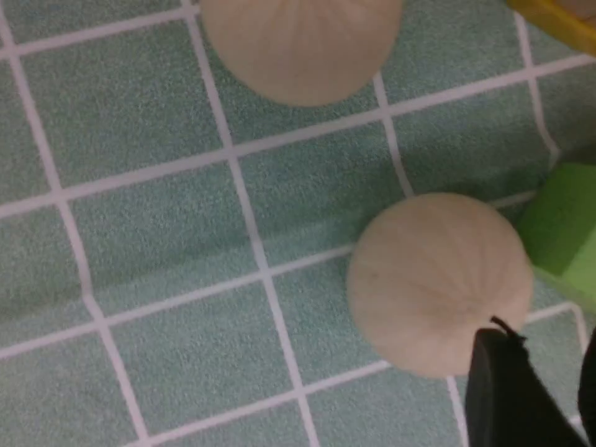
Say the depth of the point at <309, 342>.
(a) 17.2 cm
(b) 30.7 cm
(a) 17.2 cm
Need depth of the point at <223, 135> from the camera.
(a) 16.4 cm
(b) 27.6 cm
(c) 5.8 cm
(d) 9.7 cm
(a) 16.4 cm
What's the distance from my viewpoint to the point at <521, 72>?
(a) 17.2 cm
(b) 11.6 cm
(a) 17.2 cm
what depth is the point at <233, 108> at
(a) 11.1 cm
(b) 16.4 cm
(b) 16.4 cm
How far does the point at <158, 415> lie from the point of view of this shot?
(a) 16.9 cm
(b) 47.6 cm
(c) 28.4 cm
(a) 16.9 cm
is the camera less than 8 cm away from the point at <198, 362>
(a) No
(b) Yes
(a) No
How far from the point at <233, 108> is the point at <198, 362>?
(a) 3.6 cm
(b) 7.5 cm
(c) 16.0 cm
(d) 1.7 cm
(b) 7.5 cm
Work out how far the point at <436, 241> is from the camera's viewpoint.
(a) 23.9 cm
(b) 14.9 cm
(b) 14.9 cm
